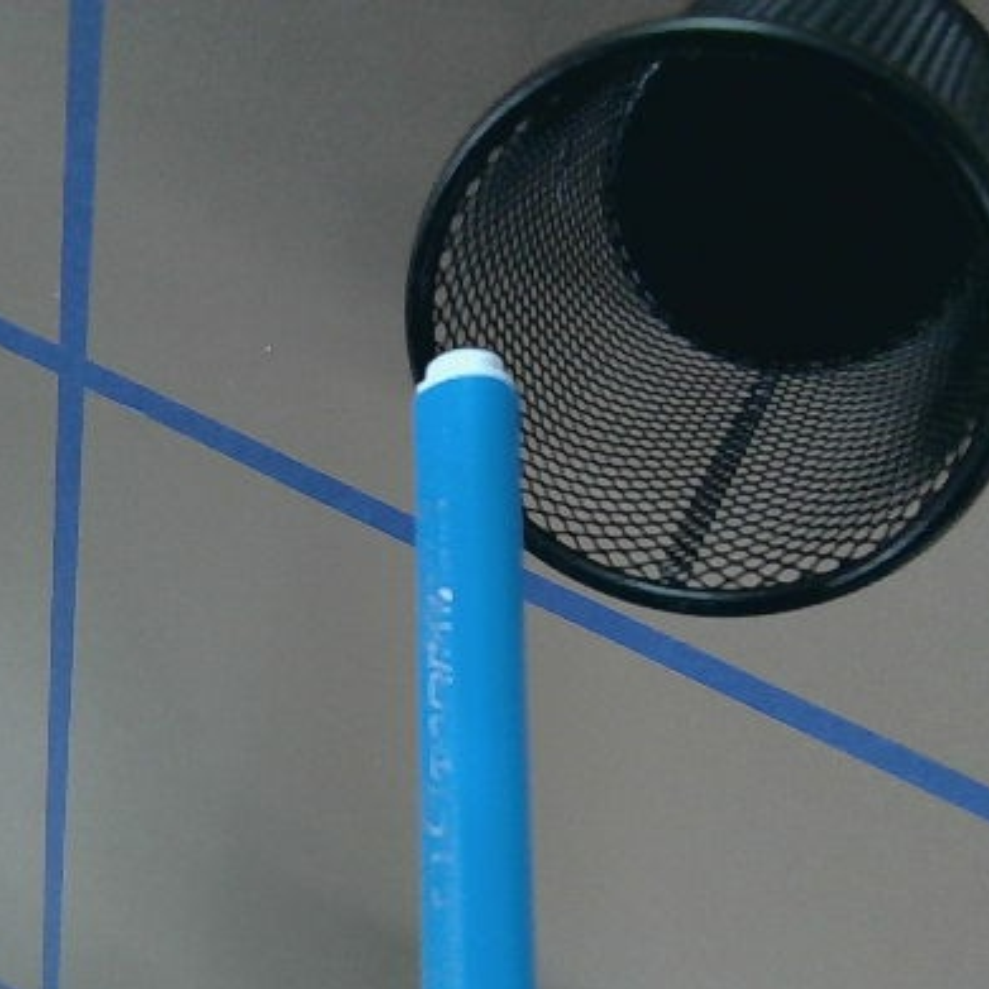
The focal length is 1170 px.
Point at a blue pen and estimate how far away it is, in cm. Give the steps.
Location: (471, 762)
Edge pixels: (421, 784), (528, 780)
Span in pixels = √((528 − 421)² + (784 − 780)²) = 107 px
Actual span ≈ 1.4 cm
Depth = focal length × actual span / span in pixels = 1170 × 1.4 / 107 = 15.3 cm
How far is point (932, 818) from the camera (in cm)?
30.9
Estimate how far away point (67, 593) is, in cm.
42.3
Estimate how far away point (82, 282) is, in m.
0.342
